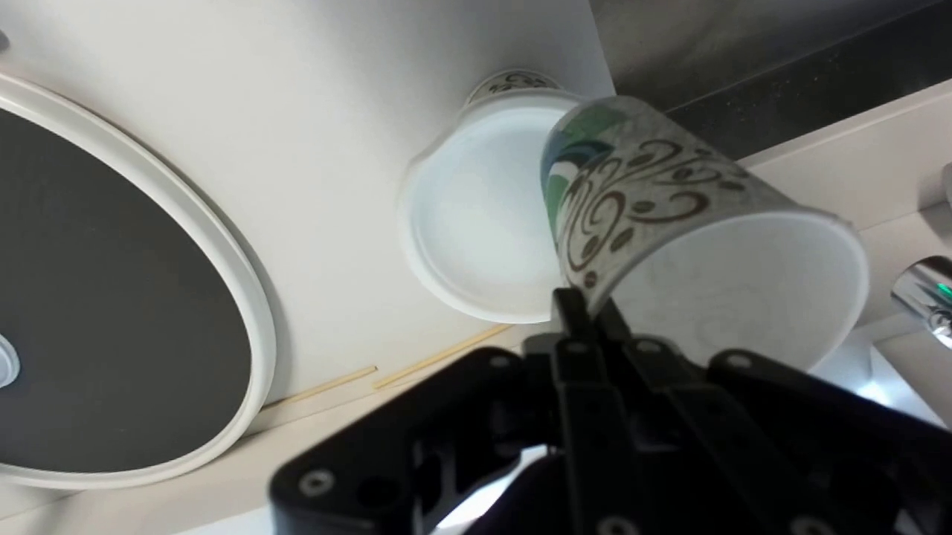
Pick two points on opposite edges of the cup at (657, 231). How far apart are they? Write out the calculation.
Physical size ≈ 12.2 cm
Edge pixels: (542, 163), (841, 340)
Size in pixels = √((841 - 542)² + (340 - 163)²) = 347 px
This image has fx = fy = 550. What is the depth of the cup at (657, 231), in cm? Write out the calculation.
Depth = focal length × physical size / size in pixels = 550 × 12.2 / 347 = 19.3 cm
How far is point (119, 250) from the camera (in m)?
0.438
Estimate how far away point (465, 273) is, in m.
0.339
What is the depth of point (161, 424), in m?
0.556
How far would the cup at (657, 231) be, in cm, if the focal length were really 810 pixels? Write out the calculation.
Depth = focal length × physical size / size in pixels = 810 × 12.2 / 347 = 28.5 cm
